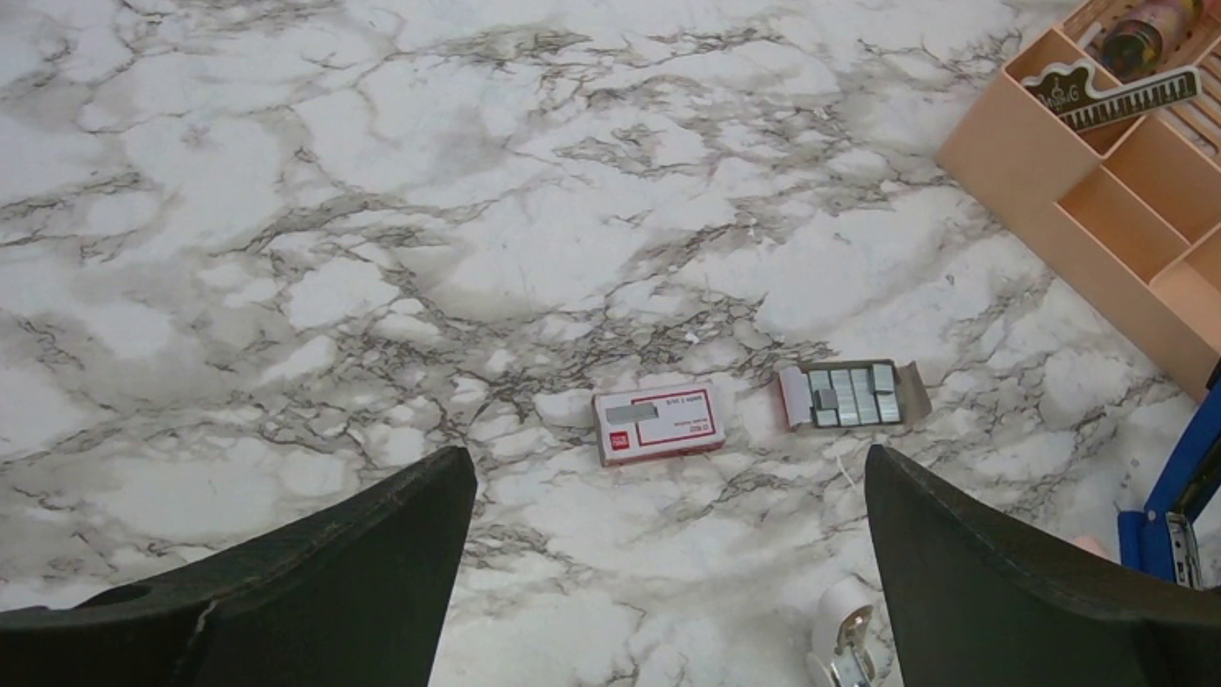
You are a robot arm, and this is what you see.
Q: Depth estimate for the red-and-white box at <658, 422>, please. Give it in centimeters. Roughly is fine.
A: 39cm
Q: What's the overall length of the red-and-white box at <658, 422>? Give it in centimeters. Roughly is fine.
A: 7cm
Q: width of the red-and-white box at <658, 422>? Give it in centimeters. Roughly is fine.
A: 4cm
